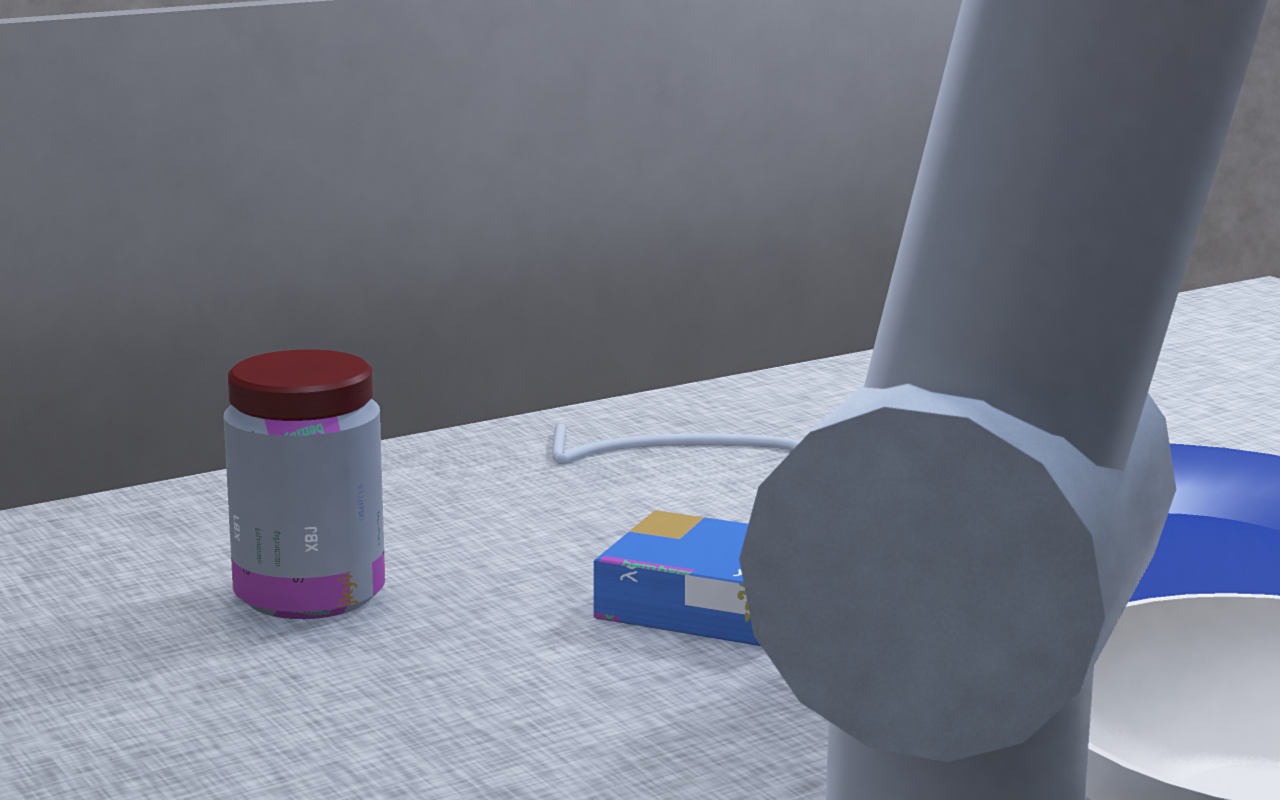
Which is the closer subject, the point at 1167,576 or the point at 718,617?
the point at 718,617

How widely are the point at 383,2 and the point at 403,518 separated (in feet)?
1.303

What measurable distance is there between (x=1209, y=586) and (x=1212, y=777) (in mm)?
193

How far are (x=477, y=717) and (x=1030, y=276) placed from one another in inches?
14.98

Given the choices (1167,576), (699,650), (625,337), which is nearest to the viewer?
(699,650)

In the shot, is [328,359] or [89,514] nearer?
[328,359]

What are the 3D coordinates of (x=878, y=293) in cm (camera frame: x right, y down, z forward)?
(17.3, -7.7, 162.9)

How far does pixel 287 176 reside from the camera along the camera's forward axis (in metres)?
1.350

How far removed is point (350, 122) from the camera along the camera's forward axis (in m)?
1.364

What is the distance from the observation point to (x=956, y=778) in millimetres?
623

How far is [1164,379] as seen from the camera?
4.361ft

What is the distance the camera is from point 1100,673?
85.1 centimetres

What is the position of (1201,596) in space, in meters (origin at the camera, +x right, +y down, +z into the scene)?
(0.218, 0.076, 0.871)

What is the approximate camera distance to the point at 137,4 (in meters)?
4.041

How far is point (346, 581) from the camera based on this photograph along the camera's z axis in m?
0.970

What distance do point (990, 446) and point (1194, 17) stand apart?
0.118 metres

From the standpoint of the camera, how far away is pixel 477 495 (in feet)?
3.704
